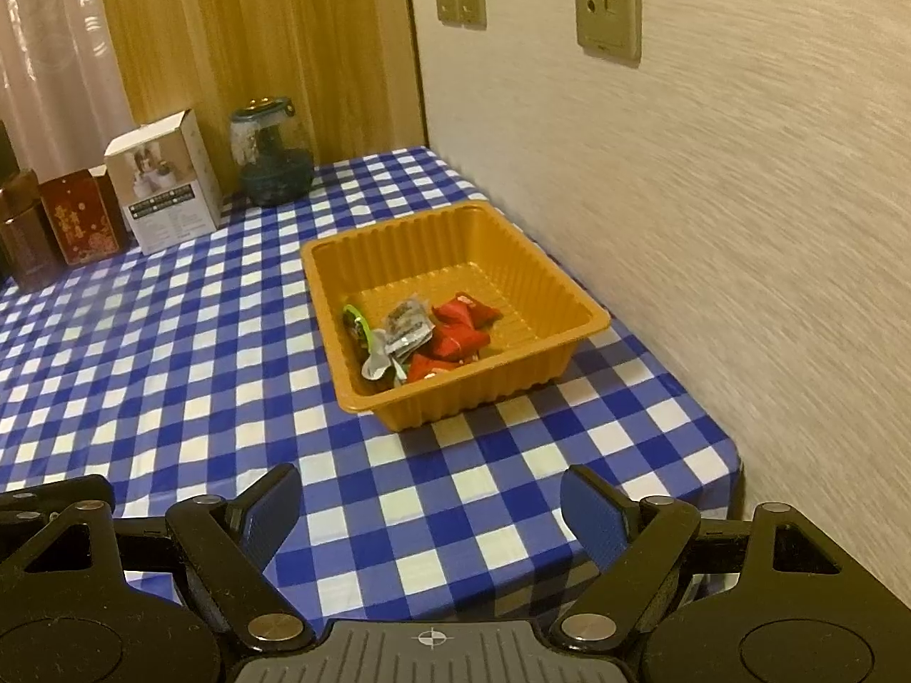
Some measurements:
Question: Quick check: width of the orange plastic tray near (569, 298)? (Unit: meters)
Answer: I'd estimate 0.213 m.

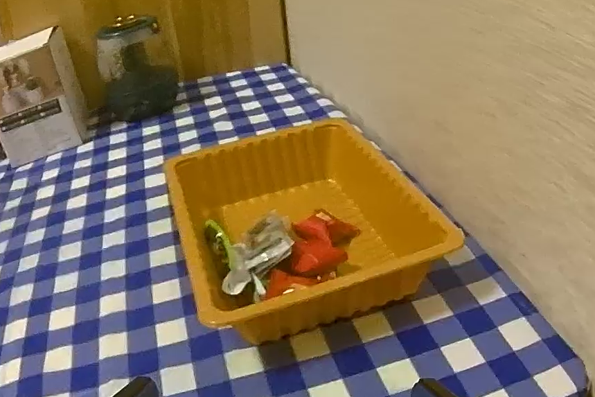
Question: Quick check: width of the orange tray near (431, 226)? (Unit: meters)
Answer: I'd estimate 0.214 m.

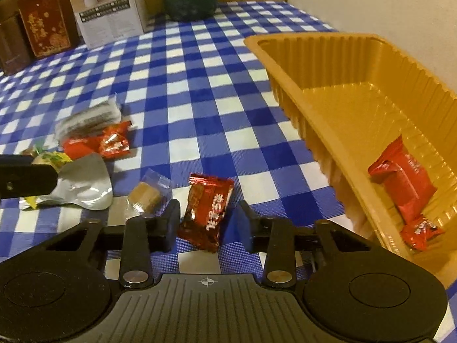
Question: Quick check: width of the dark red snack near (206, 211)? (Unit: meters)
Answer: I'd estimate 0.027 m.

